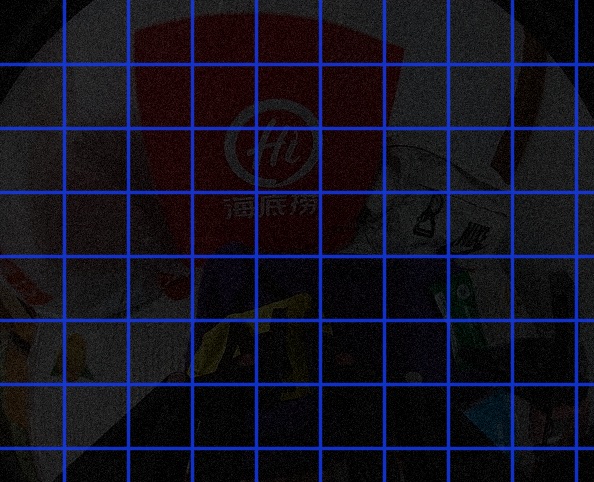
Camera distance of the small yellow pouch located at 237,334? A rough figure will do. 6 inches
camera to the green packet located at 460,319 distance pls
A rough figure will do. 9 inches
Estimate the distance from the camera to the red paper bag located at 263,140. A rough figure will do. 7 inches
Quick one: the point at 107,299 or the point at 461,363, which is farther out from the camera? The point at 461,363
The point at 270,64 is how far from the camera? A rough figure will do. 5 inches
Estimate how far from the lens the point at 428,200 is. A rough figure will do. 10 inches
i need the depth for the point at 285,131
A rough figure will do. 7 inches
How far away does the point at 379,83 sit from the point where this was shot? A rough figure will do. 6 inches
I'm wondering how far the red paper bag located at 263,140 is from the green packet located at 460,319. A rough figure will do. 11 inches
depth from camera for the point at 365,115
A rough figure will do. 7 inches
